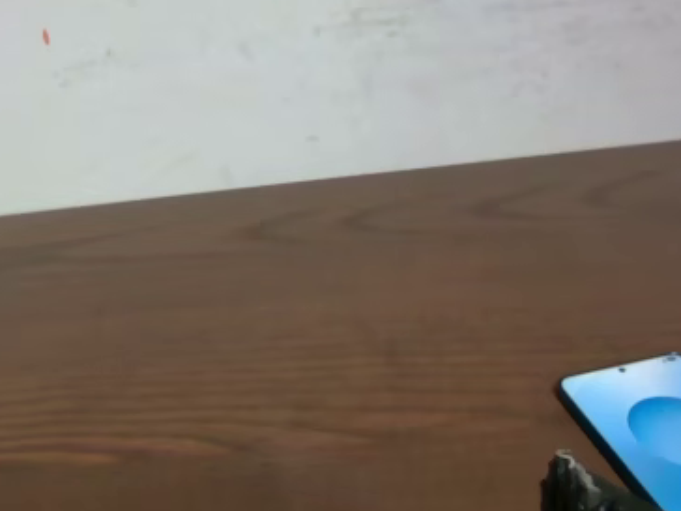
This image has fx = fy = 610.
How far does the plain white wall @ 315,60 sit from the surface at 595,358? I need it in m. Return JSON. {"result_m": 0.349}
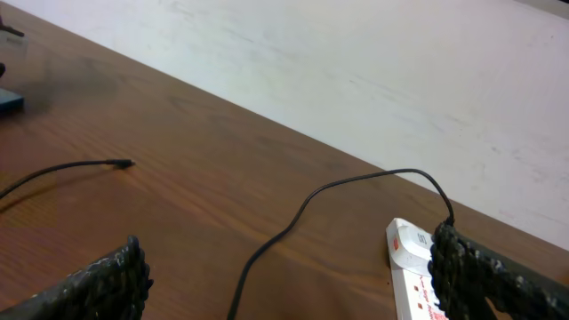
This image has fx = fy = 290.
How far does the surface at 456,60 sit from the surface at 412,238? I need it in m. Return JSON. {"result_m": 0.350}
